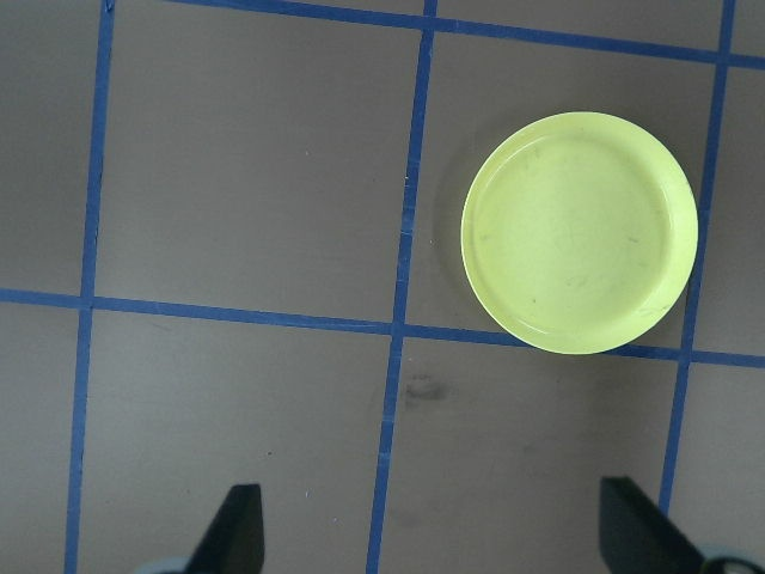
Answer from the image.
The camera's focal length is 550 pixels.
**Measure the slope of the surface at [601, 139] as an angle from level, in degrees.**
28

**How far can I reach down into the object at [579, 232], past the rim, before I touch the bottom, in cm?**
1.3

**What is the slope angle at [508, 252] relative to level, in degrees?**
1

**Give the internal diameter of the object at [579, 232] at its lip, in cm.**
17.5

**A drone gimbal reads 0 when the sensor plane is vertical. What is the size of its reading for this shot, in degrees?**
85

